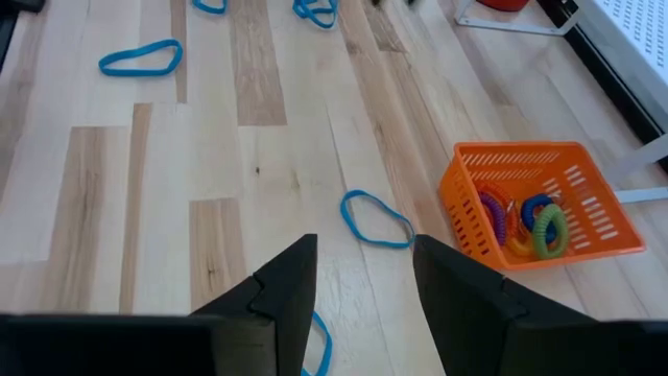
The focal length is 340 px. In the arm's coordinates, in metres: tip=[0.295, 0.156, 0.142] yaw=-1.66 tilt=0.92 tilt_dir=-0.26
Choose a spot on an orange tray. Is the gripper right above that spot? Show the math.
Orange tray: pixel (532, 167)
Spot straight below the gripper: (300, 329)
Error right in the picture ≈ 0.224 m
Error up in the picture ≈ 0.158 m
Picture right, in the arm's axes = (cos(yaw), sin(yaw)) = (cos(-1.66), sin(-1.66)) = (-0.089, -0.996)
Picture up, in the arm's axes = (-sin(yaw), cos(yaw)) = (0.996, -0.089)
Move = error right × picture right + error up × picture up = 0.224 × (-0.089, -0.996) + 0.158 × (0.996, -0.089) = (0.137, -0.237) m
Goal = tip + move = (0.295, 0.156) + (0.137, -0.237) = (0.432, -0.081) m
Distance to move = √(0.137² + (-0.237)²) = 0.274 m
Lined up (within 0.02 m)? 0.274 ≥ 0.02, so no
